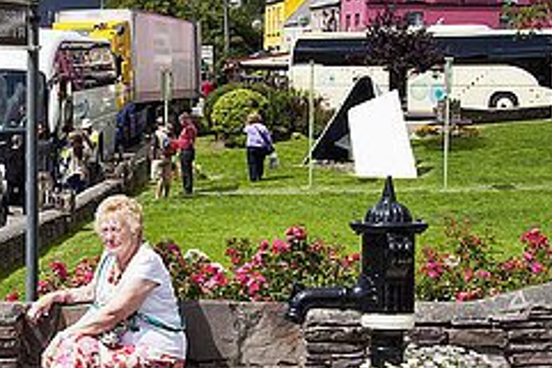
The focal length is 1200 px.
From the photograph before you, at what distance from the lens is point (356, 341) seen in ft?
22.1

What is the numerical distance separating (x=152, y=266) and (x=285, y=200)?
51.8 ft

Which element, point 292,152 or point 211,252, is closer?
point 211,252

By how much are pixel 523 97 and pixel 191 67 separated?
13.4m

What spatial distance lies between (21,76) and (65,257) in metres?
10.9

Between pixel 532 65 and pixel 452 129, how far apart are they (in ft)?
50.9

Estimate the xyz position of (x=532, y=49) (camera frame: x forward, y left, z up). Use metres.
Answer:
(46.69, -9.65, 5.14)

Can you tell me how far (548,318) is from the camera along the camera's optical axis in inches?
273

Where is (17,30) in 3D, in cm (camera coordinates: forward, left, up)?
(696, 153, 91)

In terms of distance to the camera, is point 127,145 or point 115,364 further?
point 127,145

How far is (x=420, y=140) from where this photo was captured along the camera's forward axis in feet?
106

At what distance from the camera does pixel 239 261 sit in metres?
8.16

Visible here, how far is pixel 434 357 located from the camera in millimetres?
4962

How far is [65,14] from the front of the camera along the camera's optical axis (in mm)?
38633

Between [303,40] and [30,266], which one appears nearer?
[30,266]

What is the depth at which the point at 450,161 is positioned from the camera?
91.6 ft

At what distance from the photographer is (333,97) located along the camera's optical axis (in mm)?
46888

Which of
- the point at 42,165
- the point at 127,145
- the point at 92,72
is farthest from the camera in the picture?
the point at 127,145

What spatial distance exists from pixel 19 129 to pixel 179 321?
19.8 meters

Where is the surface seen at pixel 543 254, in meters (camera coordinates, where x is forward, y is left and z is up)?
(8.81, -1.89, -0.50)

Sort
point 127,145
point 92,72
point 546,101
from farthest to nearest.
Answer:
point 546,101 > point 127,145 > point 92,72

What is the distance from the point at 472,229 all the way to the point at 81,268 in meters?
11.2

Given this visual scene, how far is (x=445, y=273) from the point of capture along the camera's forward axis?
8206 millimetres
